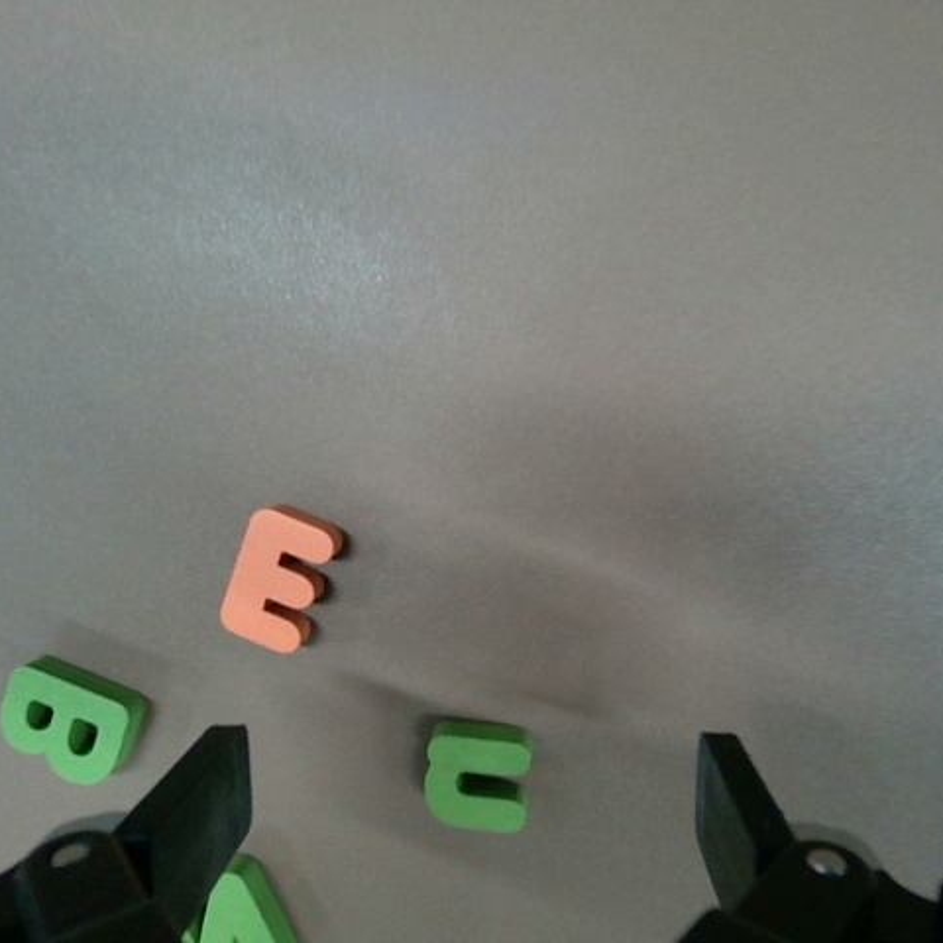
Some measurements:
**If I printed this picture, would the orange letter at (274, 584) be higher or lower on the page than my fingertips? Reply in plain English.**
In the picture, the orange letter at (274, 584) appears higher than the fingertips.

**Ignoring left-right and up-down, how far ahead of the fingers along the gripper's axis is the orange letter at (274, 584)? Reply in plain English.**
About 0.018 m.

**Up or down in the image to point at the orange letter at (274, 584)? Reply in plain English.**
Go up.

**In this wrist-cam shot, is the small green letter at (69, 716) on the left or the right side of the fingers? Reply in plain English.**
I'd say left.

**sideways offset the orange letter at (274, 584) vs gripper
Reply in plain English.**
About 0.048 m to the left.

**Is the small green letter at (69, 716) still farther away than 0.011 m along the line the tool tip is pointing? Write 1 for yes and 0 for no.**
1

